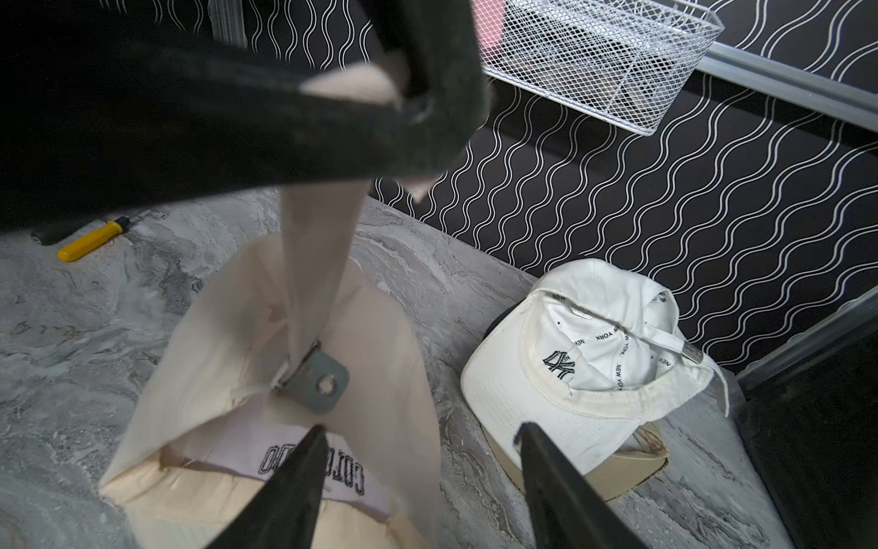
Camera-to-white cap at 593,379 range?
roughly 36.8 centimeters
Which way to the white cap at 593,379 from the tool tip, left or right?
right
